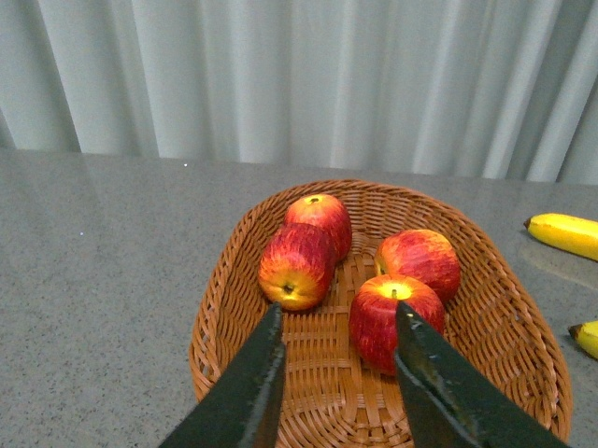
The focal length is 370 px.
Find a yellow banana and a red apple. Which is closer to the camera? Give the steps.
Yellow banana: pixel (572, 233), depth ~ 42.9 cm
Red apple: pixel (322, 210), depth ~ 35.9 cm
Compare the depths: 35.9 < 42.9
Closer: red apple
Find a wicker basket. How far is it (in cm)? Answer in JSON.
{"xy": [339, 403], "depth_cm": 25.6}
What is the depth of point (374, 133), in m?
0.634
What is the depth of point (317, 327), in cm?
32.1
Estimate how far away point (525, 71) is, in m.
0.538
